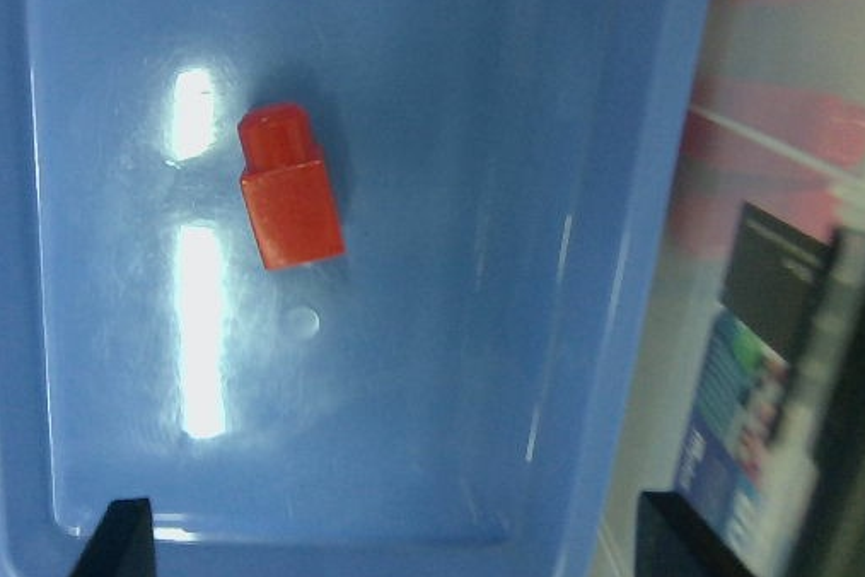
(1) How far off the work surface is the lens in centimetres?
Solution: 30.3 cm
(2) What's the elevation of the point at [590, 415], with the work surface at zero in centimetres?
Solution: 3.3 cm
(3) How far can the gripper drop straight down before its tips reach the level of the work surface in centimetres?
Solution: 16.8 cm
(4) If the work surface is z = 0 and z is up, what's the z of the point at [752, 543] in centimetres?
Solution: 13.1 cm
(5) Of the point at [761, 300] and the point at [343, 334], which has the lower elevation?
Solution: The point at [343, 334]
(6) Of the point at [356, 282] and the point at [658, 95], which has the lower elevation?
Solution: The point at [356, 282]
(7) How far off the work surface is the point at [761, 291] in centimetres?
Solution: 9.9 cm
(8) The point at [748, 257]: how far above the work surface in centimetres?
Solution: 8.7 cm
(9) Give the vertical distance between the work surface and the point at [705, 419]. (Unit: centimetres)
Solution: 8.8 cm
